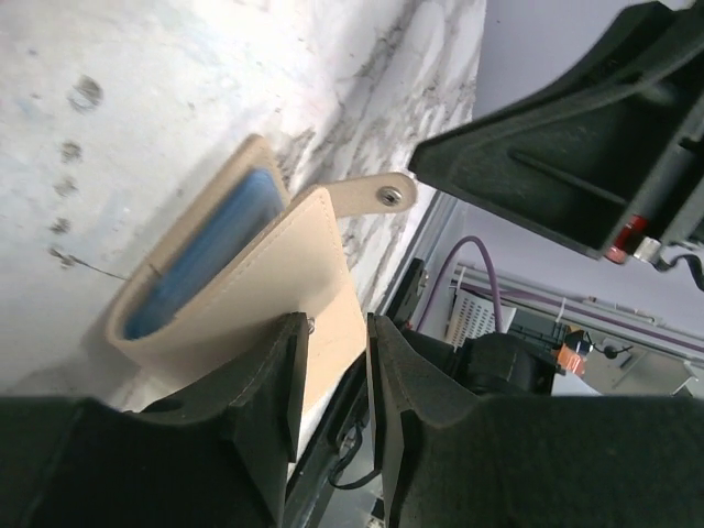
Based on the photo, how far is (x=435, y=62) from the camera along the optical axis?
0.993ft

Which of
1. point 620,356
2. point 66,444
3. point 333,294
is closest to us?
point 66,444

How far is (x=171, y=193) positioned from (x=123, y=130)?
2.3 cm

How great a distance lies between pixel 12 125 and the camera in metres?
0.080

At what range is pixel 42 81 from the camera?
0.082 meters

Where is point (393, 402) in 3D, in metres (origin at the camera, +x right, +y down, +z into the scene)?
(0.007, 0.023, 0.075)

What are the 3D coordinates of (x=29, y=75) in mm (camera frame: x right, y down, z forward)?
(-61, -36, 80)

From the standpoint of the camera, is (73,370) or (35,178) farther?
(73,370)

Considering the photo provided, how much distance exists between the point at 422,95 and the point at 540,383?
24.7 cm

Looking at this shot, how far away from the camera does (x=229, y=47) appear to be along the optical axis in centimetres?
12.3

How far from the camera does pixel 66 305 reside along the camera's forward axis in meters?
0.102

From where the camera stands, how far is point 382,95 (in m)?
0.234

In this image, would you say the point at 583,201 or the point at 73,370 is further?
the point at 583,201

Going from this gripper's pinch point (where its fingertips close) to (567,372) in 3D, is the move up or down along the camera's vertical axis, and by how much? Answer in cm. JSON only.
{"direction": "down", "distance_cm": 6.9}

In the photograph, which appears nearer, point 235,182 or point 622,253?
point 235,182

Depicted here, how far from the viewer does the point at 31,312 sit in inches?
3.72

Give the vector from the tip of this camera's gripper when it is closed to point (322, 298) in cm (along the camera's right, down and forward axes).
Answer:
(-0.5, -0.8, 0.9)

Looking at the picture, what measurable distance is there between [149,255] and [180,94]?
45 mm

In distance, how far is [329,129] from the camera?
19.3 cm

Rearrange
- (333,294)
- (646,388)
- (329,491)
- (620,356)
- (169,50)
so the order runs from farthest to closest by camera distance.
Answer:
1. (620,356)
2. (646,388)
3. (329,491)
4. (333,294)
5. (169,50)

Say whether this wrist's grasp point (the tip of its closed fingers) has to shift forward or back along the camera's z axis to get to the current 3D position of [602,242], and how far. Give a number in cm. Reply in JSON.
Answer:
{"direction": "forward", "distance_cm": 1.9}

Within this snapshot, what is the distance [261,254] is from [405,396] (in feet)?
0.215

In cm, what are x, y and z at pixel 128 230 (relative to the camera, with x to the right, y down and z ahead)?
(-5.9, -1.0, 11.1)

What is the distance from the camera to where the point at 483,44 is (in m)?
0.445

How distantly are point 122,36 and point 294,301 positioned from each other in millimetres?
86

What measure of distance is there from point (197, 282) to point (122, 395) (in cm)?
4.0

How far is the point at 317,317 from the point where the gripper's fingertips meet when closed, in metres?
0.015
